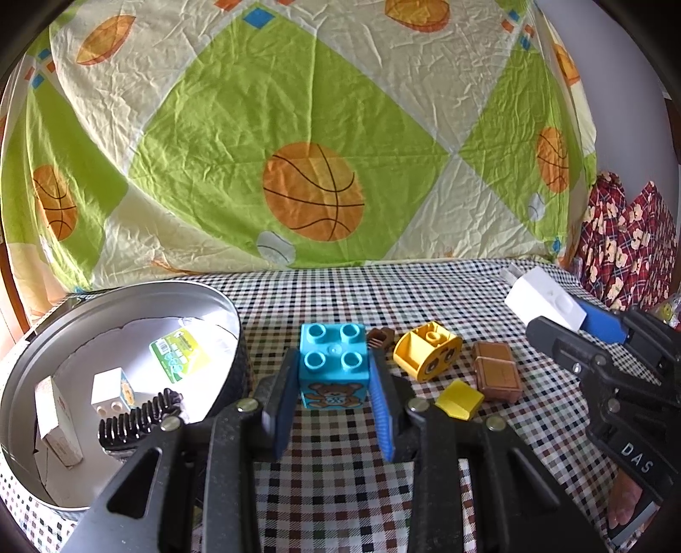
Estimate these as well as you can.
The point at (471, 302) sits 0.344 metres from the camera.
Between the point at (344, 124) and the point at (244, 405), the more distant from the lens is the point at (344, 124).
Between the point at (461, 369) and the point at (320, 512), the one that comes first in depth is the point at (320, 512).
